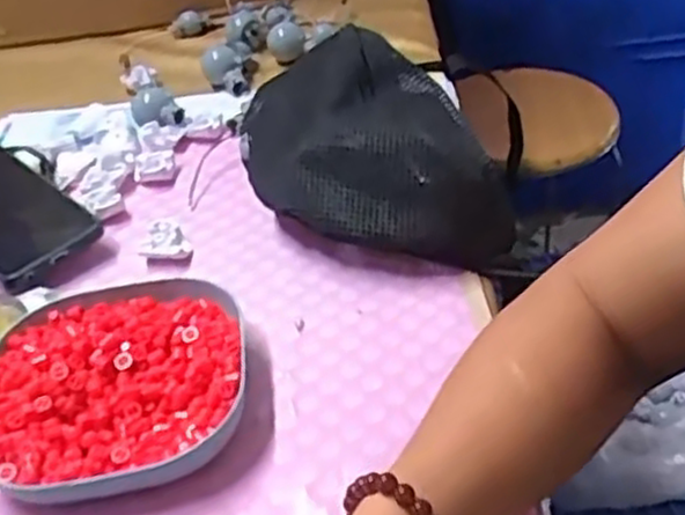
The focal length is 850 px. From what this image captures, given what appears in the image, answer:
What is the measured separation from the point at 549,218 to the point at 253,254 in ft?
4.245

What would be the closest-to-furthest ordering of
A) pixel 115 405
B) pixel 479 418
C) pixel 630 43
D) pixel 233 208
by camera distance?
pixel 479 418 < pixel 115 405 < pixel 233 208 < pixel 630 43

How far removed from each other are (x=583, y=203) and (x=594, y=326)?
4.978 ft

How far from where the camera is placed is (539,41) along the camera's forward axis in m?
1.636

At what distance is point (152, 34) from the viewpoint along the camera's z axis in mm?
904

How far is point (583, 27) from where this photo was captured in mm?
1682

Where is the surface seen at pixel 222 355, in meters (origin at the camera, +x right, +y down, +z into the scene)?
(-0.065, 0.053, 0.462)

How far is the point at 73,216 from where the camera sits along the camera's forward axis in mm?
612

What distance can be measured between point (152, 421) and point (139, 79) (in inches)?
17.72

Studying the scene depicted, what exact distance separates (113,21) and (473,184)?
783mm

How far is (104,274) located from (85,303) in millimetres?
73

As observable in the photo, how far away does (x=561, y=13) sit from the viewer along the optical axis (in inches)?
64.84

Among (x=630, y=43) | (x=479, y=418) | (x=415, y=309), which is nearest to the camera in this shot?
(x=479, y=418)

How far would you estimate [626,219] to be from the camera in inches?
15.25

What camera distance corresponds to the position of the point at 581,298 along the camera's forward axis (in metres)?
0.379

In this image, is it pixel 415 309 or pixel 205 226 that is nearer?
pixel 415 309

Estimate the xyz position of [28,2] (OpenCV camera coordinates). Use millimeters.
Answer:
(-377, -305, 1027)

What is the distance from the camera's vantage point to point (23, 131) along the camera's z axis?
0.790 meters

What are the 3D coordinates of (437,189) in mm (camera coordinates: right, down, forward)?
(60, -43, 526)

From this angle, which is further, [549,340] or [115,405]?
[115,405]

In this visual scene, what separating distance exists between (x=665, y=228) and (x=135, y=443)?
0.282m

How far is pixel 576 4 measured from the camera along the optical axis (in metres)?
1.664

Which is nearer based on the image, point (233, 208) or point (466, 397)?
point (466, 397)
